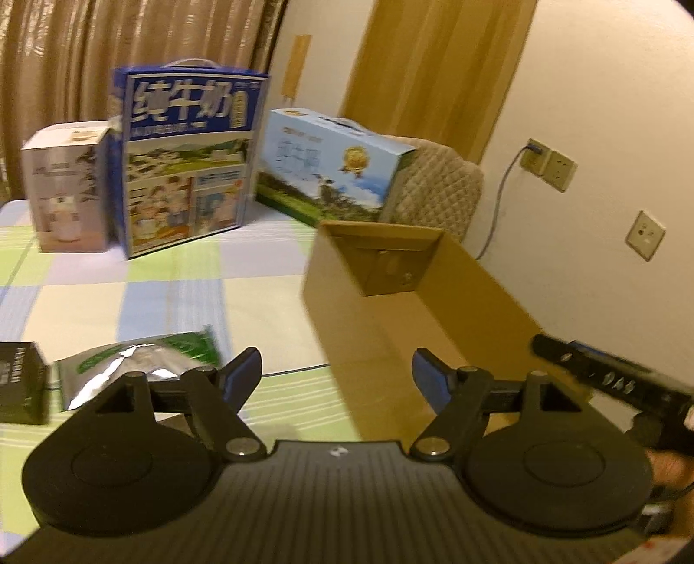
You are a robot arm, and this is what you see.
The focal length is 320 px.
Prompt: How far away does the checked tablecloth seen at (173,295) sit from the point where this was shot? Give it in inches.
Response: approximately 15.6 inches

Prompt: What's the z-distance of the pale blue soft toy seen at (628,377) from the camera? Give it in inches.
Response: pale blue soft toy not found

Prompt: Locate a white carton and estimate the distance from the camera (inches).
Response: (65,195), 12.9 inches

